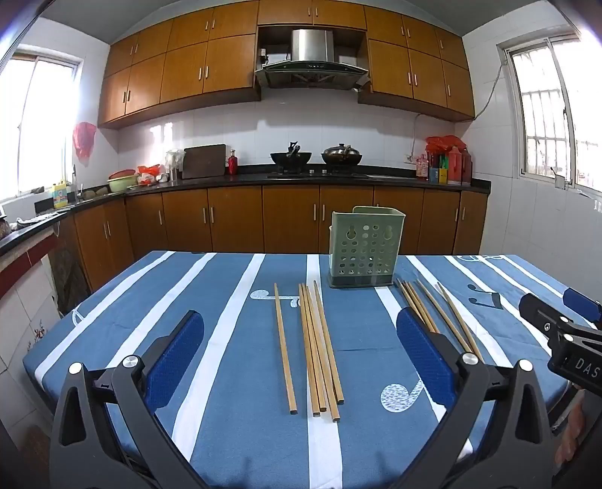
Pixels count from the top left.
the point at (221, 413) vs the point at (465, 114) closest	The point at (221, 413).
depth to the point at (195, 100)	1.51 meters.
depth reading for the point at (238, 59)	1.33 meters.
estimated depth of the point at (381, 110)	1.83 meters.
